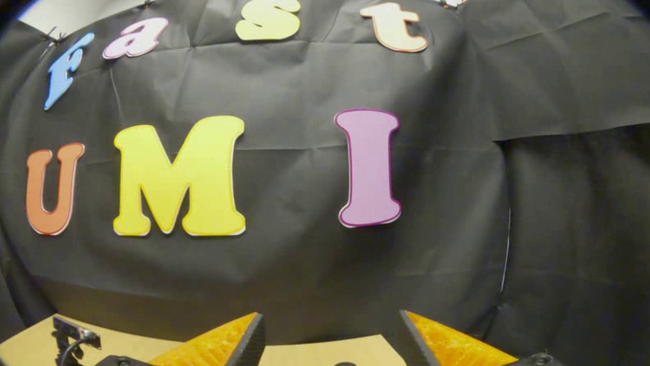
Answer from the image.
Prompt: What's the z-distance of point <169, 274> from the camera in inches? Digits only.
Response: 21.6

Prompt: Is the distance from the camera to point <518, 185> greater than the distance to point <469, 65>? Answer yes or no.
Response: No

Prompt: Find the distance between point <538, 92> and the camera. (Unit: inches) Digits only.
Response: 22.6

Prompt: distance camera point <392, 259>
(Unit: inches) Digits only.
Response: 26.3

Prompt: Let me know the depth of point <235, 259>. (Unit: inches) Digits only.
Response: 23.3

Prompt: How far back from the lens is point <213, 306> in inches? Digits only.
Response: 22.2

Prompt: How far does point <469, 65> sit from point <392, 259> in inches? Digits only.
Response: 33.6

